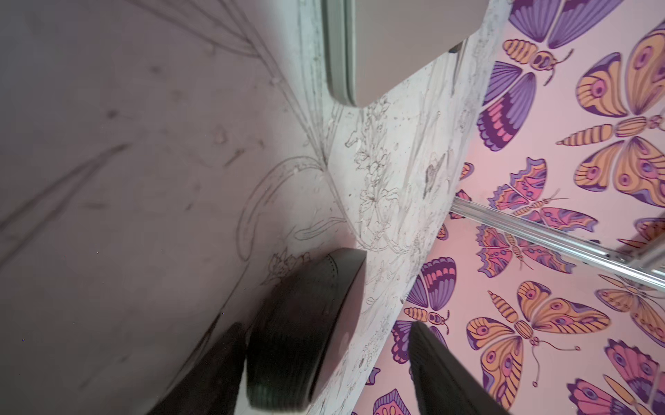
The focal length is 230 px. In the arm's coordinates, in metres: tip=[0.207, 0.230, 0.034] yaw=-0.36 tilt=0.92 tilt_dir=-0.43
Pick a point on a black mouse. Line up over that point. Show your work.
Black mouse: at (306, 323)
Where the gripper would land: (276, 295)
Offset right in the picture ~ -0.006 m (measured in the arm's xy plane; from this camera angle, the point appears right of the landing spot)
Offset up in the picture ~ 0.008 m (measured in the arm's xy plane; from this camera angle, the point appears below the landing spot)
Picture right, in the arm's axes = (cos(yaw), sin(yaw)) = (cos(-0.36), sin(-0.36)) = (0.936, -0.352)
Picture up, in the arm's axes = (-sin(yaw), cos(yaw)) = (0.352, 0.936)
Move = offset right * picture right + offset up * picture up = -0.006 * (0.936, -0.352) + 0.008 * (0.352, 0.936) = (-0.003, 0.010) m
New position = tip + move = (0.207, 0.230) + (-0.003, 0.010) = (0.204, 0.240) m
Distance to move = sqrt((-0.003)**2 + 0.010**2) = 0.010 m
Lined up before the move (within 0.02 m)? 0.010 < 0.02, so yes
